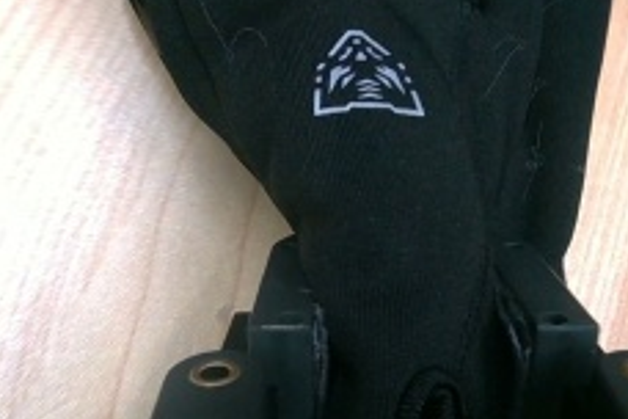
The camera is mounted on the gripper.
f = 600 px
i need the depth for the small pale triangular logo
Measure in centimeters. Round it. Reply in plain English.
9 cm.

